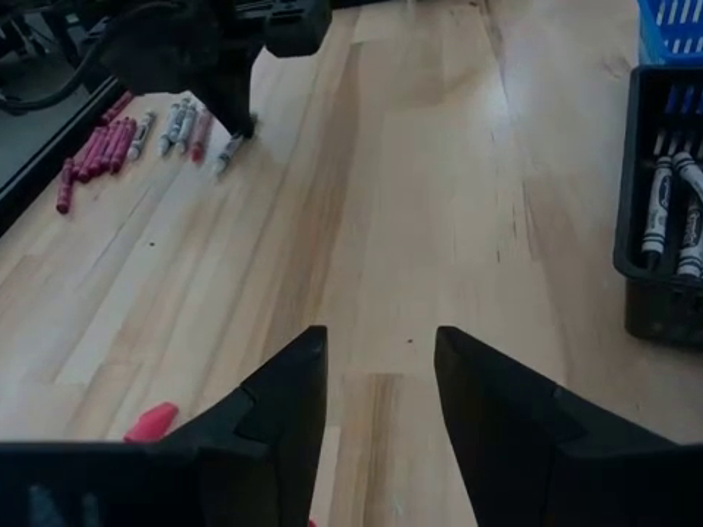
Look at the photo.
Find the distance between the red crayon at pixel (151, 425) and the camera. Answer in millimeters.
~211mm.
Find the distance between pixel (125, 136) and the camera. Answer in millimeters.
~430mm.
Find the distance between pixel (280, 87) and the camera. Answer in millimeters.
~454mm.
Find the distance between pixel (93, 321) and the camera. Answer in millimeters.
~277mm.
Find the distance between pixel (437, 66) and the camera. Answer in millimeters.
~418mm.
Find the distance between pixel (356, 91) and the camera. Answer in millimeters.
~415mm.
